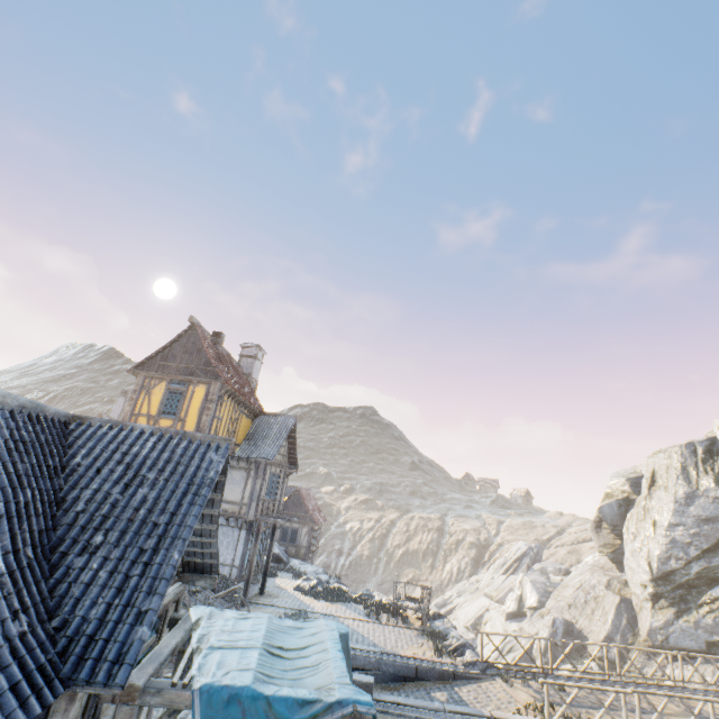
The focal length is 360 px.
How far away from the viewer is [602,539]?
1446 inches

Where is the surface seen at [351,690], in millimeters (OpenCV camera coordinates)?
(-120, 4709, 5117)

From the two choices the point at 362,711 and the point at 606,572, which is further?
the point at 606,572

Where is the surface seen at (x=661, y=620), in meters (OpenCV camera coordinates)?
(20.74, 17.96, 24.72)

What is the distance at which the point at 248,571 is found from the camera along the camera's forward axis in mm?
18344

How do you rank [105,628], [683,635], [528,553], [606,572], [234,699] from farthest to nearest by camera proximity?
[528,553]
[606,572]
[683,635]
[234,699]
[105,628]

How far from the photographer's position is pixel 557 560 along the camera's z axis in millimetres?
51656

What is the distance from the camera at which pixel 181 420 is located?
16469mm

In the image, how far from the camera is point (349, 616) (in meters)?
18.5

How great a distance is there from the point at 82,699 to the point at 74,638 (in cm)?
85

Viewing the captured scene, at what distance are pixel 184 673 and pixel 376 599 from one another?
17.8 metres

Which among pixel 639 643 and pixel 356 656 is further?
pixel 639 643

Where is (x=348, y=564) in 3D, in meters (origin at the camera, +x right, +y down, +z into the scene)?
(-1.66, 31.83, 55.81)

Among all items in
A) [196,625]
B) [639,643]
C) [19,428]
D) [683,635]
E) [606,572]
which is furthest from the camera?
[606,572]

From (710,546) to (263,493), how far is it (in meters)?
29.2

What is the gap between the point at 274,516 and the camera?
21.7 metres

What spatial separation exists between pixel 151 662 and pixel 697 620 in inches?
1305

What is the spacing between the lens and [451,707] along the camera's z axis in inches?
435

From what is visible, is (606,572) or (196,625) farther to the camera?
(606,572)

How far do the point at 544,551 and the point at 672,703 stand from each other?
4835 centimetres

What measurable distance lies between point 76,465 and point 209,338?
13.9 m

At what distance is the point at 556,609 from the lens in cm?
3359

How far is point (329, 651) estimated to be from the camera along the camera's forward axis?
6312 millimetres
